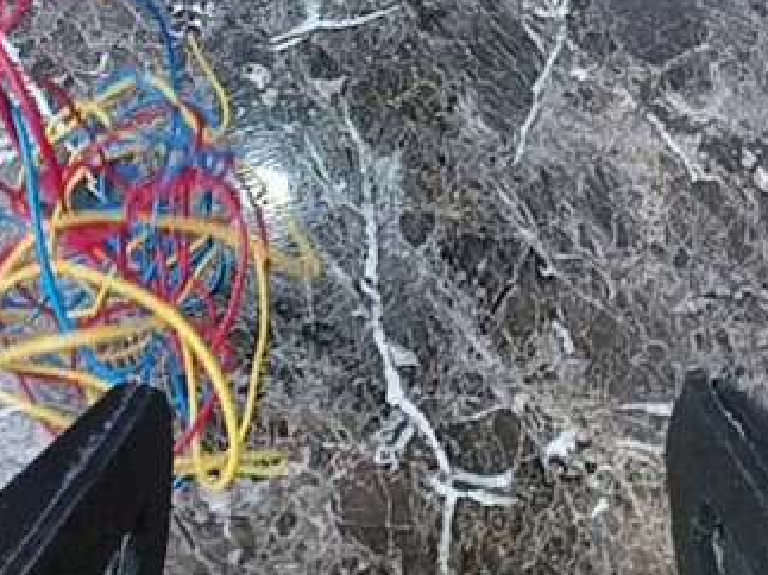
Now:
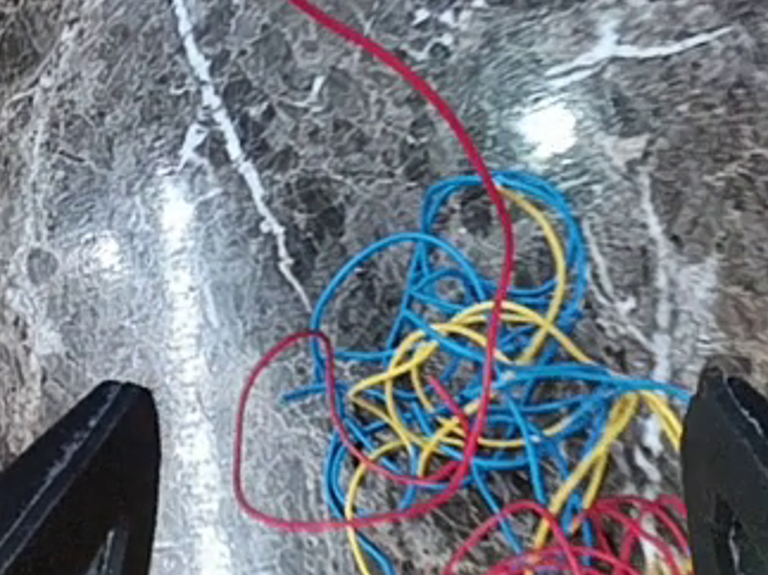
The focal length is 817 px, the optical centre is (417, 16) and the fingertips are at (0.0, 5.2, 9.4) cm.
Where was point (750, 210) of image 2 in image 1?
[421, 120]
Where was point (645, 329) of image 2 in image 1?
[355, 200]
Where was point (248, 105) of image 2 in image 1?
[52, 77]
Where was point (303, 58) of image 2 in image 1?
[91, 41]
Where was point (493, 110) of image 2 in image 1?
[233, 67]
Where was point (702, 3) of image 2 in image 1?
out of view
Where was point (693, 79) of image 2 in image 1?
[374, 39]
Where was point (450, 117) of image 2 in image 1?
[204, 74]
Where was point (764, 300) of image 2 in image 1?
[437, 176]
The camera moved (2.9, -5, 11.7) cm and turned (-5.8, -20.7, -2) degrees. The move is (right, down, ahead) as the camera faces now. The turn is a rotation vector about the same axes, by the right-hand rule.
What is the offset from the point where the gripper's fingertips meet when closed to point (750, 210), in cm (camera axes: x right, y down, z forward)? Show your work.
Match in image 1: (421, 120)
Lens distortion: too large to triangulate
Depth ~ 24.6 cm
Right of the camera ~ 10.8 cm
Down from the camera ~ 6.3 cm
From the fingertips = (right, down, depth) - fingertips = (10.8, 6.3, 24.6) - (0.0, 5.2, 9.4) = (10.8, 1.1, 15.2) cm
Would the fingertips close on that exact spot? no
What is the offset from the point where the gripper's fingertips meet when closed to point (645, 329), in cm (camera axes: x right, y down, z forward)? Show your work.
Match in image 1: (355, 200)
Lens distortion: too large to triangulate
Depth ~ 23.4 cm
Right of the camera ~ 7.1 cm
Down from the camera ~ 9.7 cm
From the fingertips = (right, down, depth) - fingertips = (7.1, 9.7, 23.4) - (0.0, 5.2, 9.4) = (7.1, 4.5, 14.0) cm
Would the fingertips close on that exact spot? no
